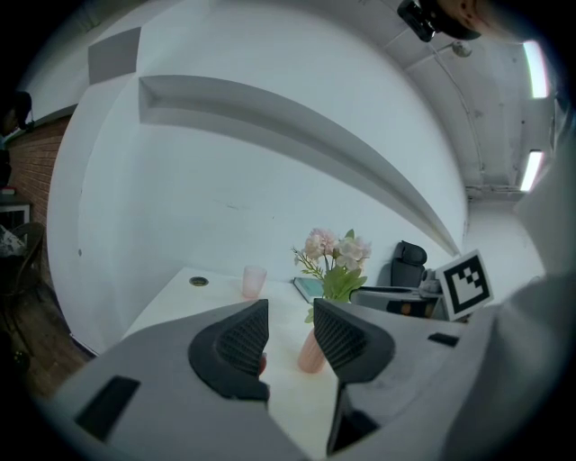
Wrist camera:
Operator: Find the depth of pixel [269, 352]. Report lengths in millimeters.
Robot: 235mm
Operator: depth from camera for pixel [350, 259]
Report lengths in millimeters.
Robot: 210mm
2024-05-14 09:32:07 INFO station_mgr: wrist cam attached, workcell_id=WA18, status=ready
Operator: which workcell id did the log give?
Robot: WA18
Operator: How far back from the lens is the vase at [310, 352]? Report lengths in millimeters.
Robot: 205mm
Operator: Is distance camera to pixel [301, 144] smaller than 300mm?
Robot: no
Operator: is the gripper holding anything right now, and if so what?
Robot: nothing clearly, jaws look open
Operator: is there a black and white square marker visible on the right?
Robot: Yes, there's one on a white panel at the right.
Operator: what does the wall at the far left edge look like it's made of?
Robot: brick
